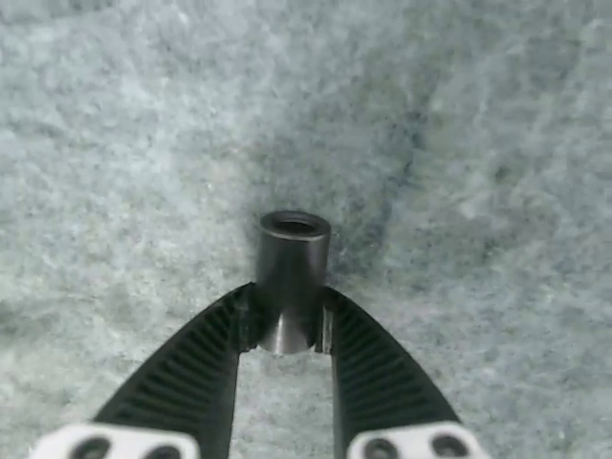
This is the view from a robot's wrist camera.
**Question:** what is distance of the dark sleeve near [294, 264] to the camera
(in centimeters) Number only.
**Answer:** 10.5

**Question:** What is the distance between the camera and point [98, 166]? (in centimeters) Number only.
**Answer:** 11.7

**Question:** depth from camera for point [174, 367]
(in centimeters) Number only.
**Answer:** 9.2

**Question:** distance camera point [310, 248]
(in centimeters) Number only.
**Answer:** 10.4

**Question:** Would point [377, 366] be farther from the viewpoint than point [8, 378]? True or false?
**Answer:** False.

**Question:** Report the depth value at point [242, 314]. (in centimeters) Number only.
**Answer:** 11.2

